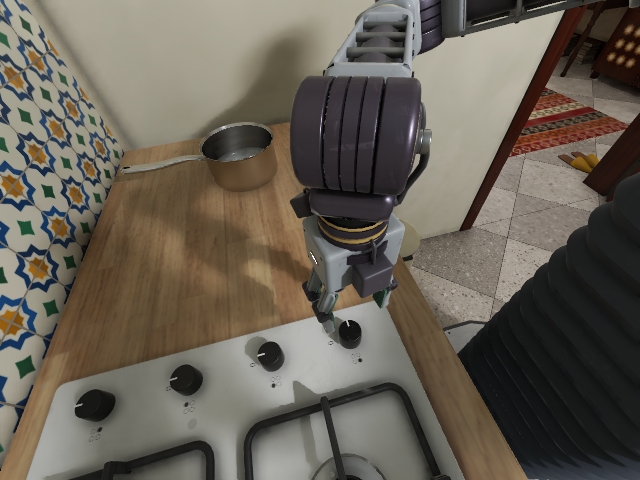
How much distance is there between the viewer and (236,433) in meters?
0.35

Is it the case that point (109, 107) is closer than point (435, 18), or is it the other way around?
point (435, 18)

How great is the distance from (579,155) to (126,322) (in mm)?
3014

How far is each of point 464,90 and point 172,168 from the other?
106.1cm

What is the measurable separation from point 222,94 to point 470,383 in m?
0.94

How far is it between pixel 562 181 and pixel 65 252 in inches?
106.61

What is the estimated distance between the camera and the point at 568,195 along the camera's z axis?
6.206 feet

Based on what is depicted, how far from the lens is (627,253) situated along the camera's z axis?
32.4 centimetres

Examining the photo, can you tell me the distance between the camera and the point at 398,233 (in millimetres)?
245

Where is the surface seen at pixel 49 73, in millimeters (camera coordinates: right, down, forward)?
(-590, -363, 601)

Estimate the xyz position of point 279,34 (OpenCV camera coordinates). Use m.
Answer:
(-0.114, -0.577, 0.774)

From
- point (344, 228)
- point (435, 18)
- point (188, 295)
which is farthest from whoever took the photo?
point (188, 295)

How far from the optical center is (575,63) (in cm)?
335.3

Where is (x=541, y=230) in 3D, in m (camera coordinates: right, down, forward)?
(1.372, -0.059, 1.707)

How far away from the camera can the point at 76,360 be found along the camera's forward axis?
0.43 m

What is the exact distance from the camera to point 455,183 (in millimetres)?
1414

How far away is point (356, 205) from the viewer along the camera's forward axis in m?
0.20

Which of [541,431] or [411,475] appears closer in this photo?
[411,475]

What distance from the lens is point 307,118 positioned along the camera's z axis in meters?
0.16

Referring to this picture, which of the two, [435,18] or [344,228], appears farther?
[435,18]

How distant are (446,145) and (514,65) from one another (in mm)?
342

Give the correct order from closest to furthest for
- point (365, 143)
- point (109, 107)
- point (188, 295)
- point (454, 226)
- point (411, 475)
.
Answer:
point (365, 143) < point (411, 475) < point (188, 295) < point (109, 107) < point (454, 226)

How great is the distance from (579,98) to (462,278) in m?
2.75
